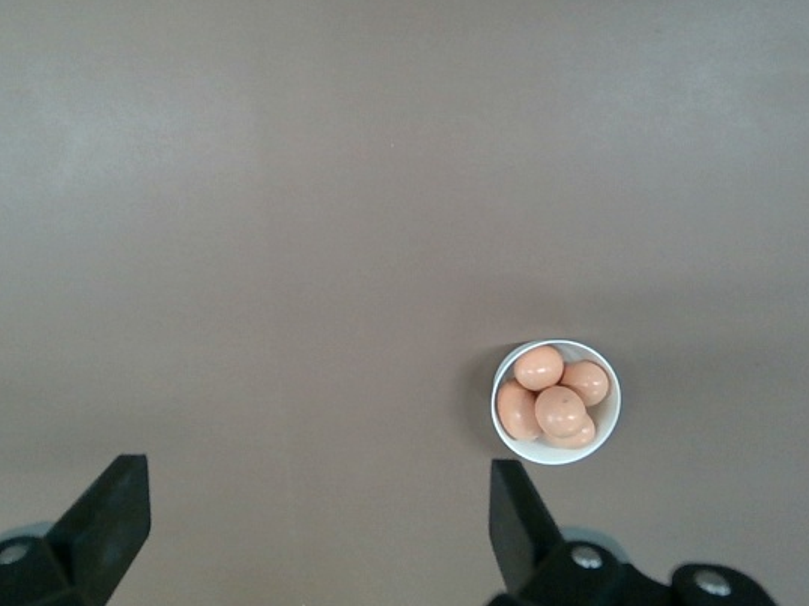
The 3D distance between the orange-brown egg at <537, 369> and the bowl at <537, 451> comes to 0.080 metres.
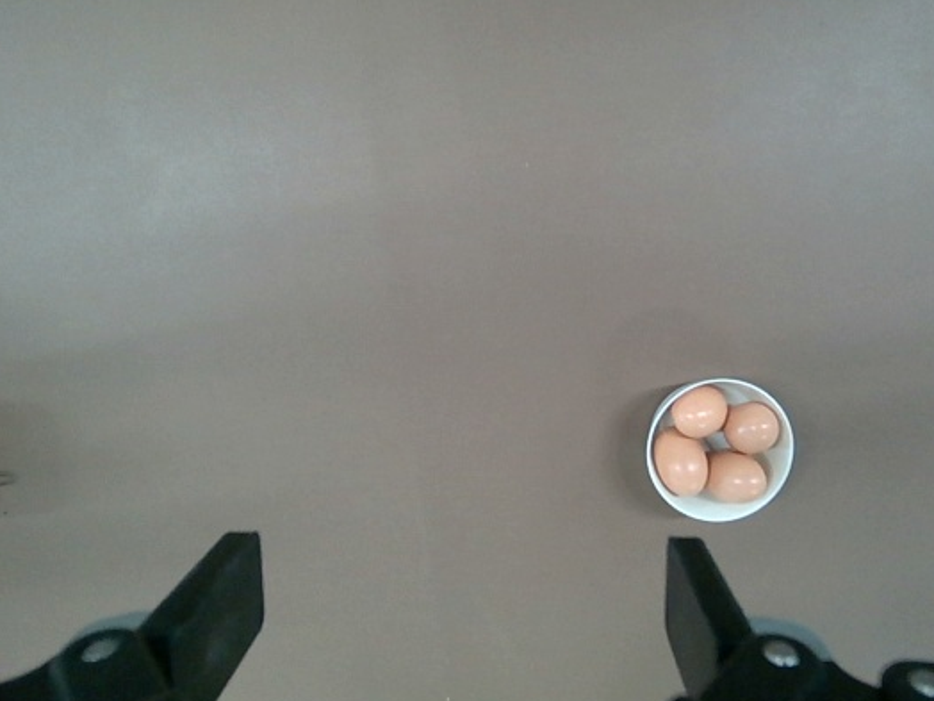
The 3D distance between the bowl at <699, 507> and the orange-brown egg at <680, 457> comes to 0.046 metres.
